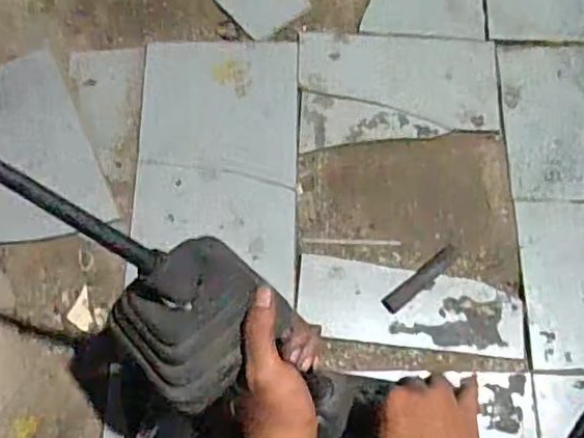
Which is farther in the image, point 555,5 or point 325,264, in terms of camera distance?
point 555,5

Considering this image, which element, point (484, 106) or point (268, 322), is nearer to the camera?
point (268, 322)

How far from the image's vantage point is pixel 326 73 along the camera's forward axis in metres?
0.73

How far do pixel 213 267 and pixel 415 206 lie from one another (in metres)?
0.37

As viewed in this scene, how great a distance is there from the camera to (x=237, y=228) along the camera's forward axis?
68.8cm

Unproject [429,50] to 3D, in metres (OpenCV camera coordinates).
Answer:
(0.167, -0.205, 0.751)

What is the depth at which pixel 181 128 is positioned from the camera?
0.72 meters

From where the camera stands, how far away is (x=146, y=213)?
0.68 m

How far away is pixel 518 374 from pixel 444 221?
181 mm

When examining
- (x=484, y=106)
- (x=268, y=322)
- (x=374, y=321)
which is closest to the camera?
(x=268, y=322)

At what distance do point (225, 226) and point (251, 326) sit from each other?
0.978 feet

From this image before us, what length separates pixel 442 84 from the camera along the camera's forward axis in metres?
0.74

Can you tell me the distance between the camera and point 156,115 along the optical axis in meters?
0.72

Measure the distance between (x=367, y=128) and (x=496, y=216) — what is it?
0.18 metres

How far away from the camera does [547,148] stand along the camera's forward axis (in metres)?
0.72

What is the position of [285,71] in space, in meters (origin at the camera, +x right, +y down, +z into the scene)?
(-0.008, -0.178, 0.735)

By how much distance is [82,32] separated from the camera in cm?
74.8

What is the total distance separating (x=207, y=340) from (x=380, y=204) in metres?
0.36

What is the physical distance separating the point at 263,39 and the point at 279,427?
504 mm

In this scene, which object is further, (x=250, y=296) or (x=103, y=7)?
(x=103, y=7)

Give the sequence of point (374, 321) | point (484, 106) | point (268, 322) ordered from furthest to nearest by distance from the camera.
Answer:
point (484, 106)
point (374, 321)
point (268, 322)

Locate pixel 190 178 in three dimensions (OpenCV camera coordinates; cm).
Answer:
(-11.8, -4.7, 70.1)

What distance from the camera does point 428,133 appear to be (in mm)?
720
